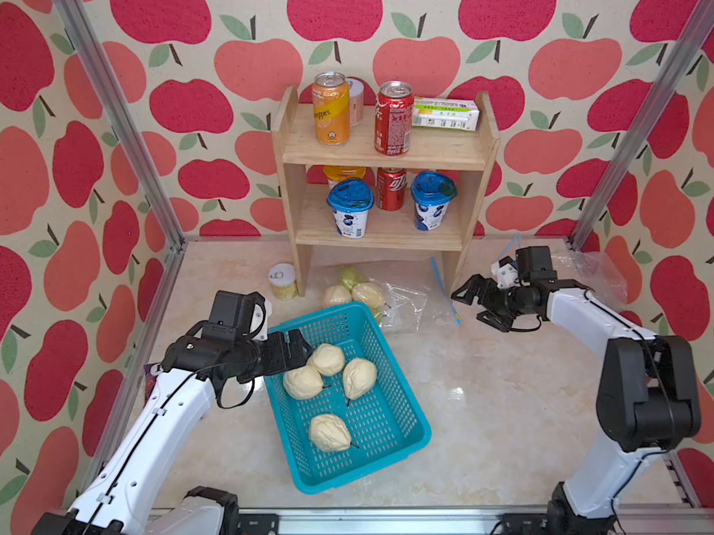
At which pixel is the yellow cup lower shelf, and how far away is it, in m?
(334, 174), 0.932 m
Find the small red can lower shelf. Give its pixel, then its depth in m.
(390, 183), 0.922 m
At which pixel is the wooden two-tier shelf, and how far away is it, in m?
(393, 231), 0.955 m
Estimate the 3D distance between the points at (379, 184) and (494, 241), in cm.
48.6
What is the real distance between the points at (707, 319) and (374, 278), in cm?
70.6
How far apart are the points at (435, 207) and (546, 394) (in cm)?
48.4
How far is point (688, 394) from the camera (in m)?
0.500
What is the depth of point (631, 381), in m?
0.499
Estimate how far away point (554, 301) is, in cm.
68.1
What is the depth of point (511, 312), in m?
0.833
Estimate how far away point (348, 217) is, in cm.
88.4
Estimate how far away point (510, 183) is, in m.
1.138
